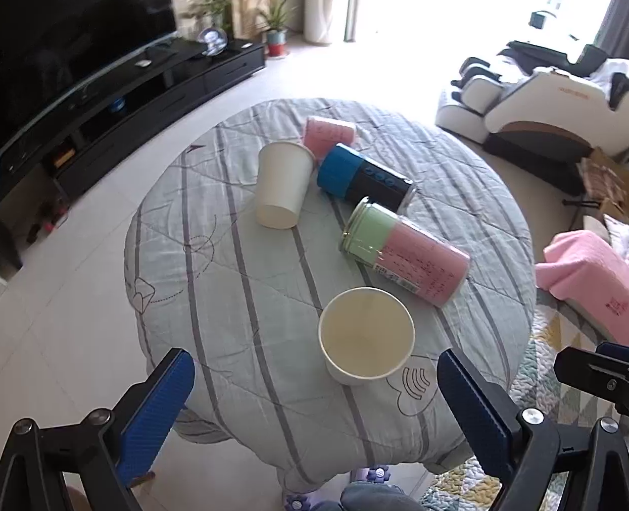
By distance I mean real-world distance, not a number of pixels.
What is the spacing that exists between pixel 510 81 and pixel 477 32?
1.219 metres

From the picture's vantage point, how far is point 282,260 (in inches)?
13.64

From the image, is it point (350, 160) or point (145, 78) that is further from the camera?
point (145, 78)

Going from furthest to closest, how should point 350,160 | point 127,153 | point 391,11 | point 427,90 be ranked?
point 391,11 > point 427,90 > point 127,153 > point 350,160

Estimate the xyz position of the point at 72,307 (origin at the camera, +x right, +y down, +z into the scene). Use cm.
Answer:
(-100.8, 20.9, 99.5)

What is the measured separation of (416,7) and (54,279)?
141.06 inches

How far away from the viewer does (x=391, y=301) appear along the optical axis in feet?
0.779

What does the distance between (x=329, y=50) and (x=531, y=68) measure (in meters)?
1.612

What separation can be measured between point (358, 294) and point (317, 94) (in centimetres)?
187.9

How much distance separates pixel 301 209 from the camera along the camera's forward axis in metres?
0.386

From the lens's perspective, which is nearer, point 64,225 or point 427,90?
point 64,225

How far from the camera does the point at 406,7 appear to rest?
2278 mm

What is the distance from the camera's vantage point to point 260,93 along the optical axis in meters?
1.766

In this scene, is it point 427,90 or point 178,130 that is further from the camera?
point 427,90

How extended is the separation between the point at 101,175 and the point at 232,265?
149.5 centimetres

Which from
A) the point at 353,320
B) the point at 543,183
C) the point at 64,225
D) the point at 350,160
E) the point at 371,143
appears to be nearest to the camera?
the point at 353,320

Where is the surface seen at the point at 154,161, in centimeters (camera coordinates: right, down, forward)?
(-83.2, -49.5, 141.7)

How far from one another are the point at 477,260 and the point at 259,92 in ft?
6.073

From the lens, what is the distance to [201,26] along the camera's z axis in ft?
5.220

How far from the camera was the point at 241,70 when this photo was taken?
175.6 cm

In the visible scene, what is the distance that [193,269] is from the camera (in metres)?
0.333

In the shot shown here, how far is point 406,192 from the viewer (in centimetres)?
33.8

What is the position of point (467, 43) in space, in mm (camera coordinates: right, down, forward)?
(1373, -1915, 2067)
